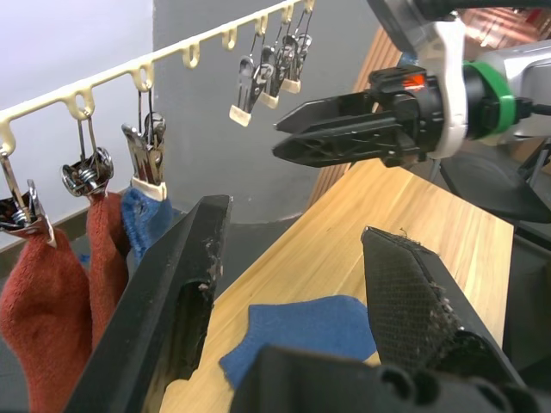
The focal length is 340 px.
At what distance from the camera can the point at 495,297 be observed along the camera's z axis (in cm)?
43.7

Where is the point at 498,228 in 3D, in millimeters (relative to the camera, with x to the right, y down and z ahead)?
(360, 39, 547)

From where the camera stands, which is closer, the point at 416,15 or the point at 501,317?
the point at 416,15

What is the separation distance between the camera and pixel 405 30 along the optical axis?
0.651ft

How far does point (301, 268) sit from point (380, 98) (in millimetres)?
278

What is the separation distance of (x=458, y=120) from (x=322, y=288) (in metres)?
0.270

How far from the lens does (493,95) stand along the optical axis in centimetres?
21.1

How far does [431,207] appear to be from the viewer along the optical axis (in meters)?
0.572

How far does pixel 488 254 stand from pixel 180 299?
0.552 m

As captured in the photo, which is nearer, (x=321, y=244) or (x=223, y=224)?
(x=223, y=224)

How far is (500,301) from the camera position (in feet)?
1.410

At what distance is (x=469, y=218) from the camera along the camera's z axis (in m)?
0.562

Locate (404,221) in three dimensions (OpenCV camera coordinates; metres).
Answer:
(0.204, 0.027, 0.542)

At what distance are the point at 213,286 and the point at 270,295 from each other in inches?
14.06

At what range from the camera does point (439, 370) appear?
63 millimetres

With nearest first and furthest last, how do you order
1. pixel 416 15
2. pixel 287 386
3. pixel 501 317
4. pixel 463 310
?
1. pixel 287 386
2. pixel 463 310
3. pixel 416 15
4. pixel 501 317

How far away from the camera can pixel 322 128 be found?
0.655ft

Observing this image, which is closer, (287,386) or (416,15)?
(287,386)

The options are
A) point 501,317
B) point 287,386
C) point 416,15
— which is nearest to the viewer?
point 287,386

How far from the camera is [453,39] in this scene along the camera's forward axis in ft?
0.645

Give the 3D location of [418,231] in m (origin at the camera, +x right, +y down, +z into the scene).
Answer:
(0.221, 0.042, 0.525)

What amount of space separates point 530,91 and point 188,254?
0.812 ft

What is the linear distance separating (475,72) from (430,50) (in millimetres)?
37
